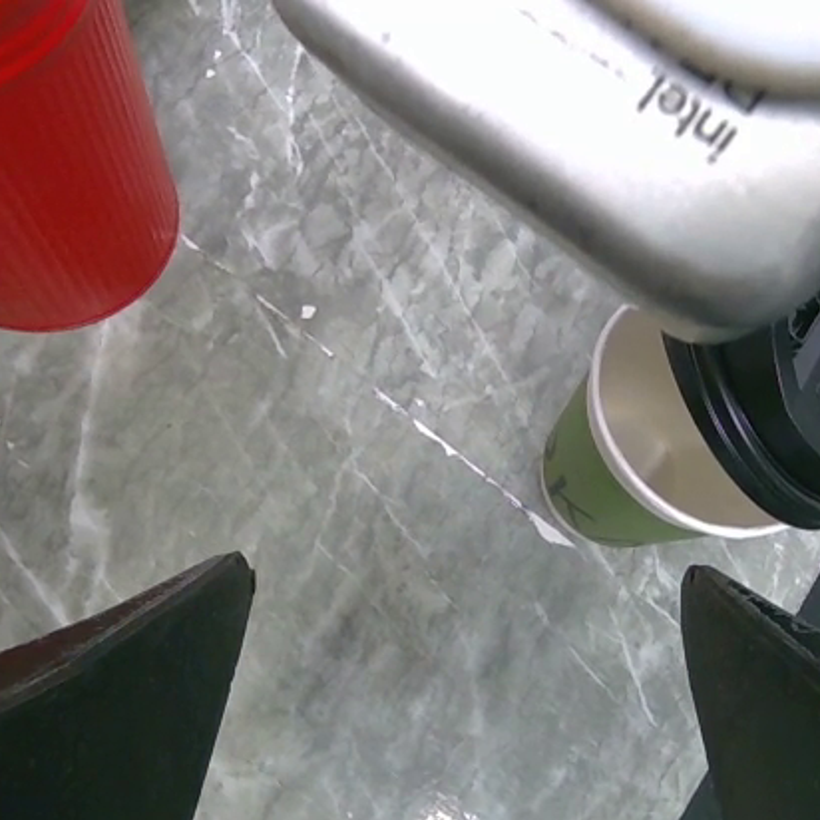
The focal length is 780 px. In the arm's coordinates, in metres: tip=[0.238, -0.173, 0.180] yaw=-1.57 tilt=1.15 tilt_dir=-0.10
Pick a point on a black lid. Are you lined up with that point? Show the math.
Black lid: pixel (799, 407)
Where the gripper would land if lowered vertically: (386, 633)
Gap right in the picture ≈ 0.082 m
Gap up in the picture ≈ 0.046 m
Picture right, in the arm's axes = (cos(yaw), sin(yaw)) = (cos(-1.57), sin(-1.57)) = (0.001, -1.000)
Picture up, in the arm's axes = (-sin(yaw), cos(yaw)) = (1.000, 0.001)
Move = gap right × picture right + gap up × picture up = 0.082 × (0.001, -1.000) + 0.046 × (1.000, 0.001) = (0.046, -0.082) m
Target = tip + move = (0.238, -0.173) + (0.046, -0.082) = (0.284, -0.255) m
Distance to move = √(0.046² + (-0.082)²) = 0.094 m
Lined up (within 0.02 m)? 0.094 ≥ 0.02, so no
